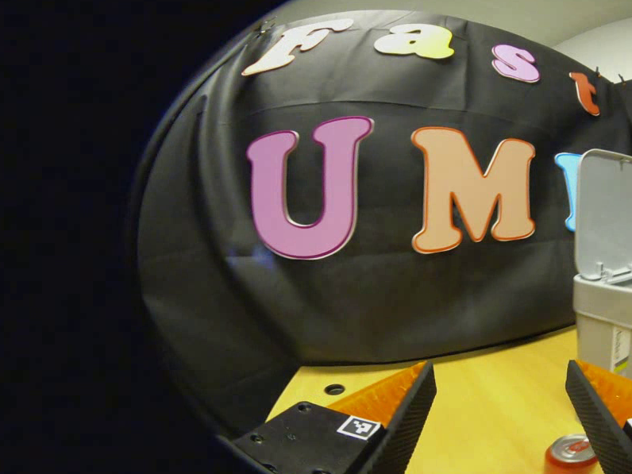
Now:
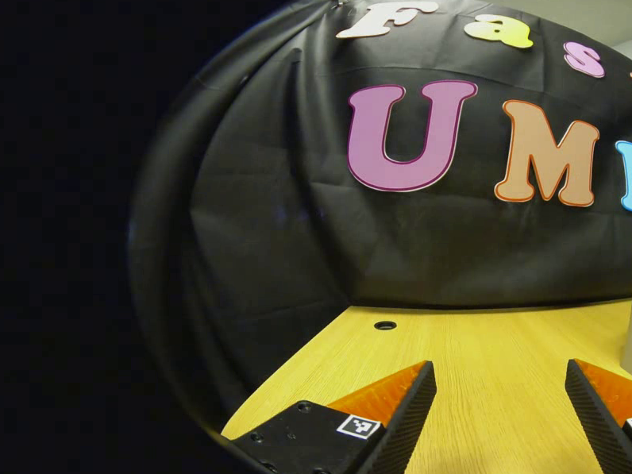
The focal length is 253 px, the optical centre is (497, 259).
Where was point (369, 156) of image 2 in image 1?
[273, 221]
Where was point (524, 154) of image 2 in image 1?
[443, 192]
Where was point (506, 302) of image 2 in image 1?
[451, 354]
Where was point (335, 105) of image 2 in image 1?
[236, 160]
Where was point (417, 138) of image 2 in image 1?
[317, 194]
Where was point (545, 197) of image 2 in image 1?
[476, 238]
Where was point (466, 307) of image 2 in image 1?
[411, 364]
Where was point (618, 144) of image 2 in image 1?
[558, 158]
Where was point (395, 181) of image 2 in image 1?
[304, 248]
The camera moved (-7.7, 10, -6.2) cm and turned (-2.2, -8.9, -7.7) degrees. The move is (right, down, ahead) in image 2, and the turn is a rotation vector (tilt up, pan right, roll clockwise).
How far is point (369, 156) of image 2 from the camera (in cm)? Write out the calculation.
In image 1: (273, 221)
Lens distortion: too large to triangulate
Estimated depth: about 48.0 cm
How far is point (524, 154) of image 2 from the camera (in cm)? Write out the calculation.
In image 1: (443, 192)
Lens distortion: too large to triangulate
Estimated depth: about 58.7 cm
